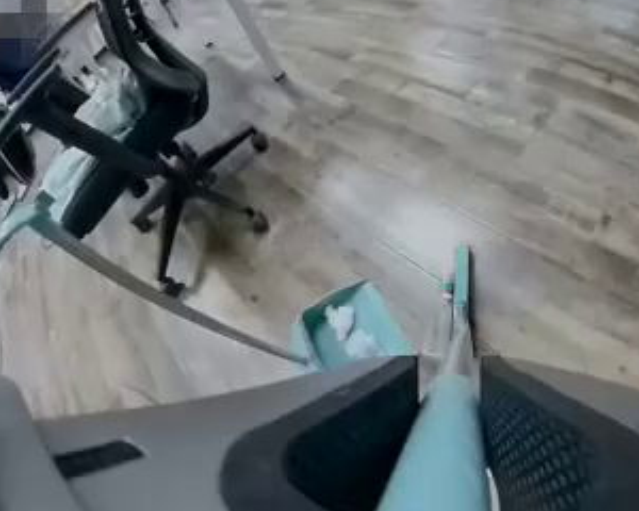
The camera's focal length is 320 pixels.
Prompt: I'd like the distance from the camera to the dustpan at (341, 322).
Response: I'd say 85.4 centimetres.

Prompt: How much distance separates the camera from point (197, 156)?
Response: I'd estimate 145.0 centimetres.

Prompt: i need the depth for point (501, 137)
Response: Looks like 83.3 centimetres.

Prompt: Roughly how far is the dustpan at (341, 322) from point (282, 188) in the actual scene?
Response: Straight line: 53.9 centimetres.

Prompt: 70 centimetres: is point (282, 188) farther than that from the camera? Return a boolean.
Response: True

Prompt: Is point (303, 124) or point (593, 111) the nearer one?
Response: Should be point (593, 111).

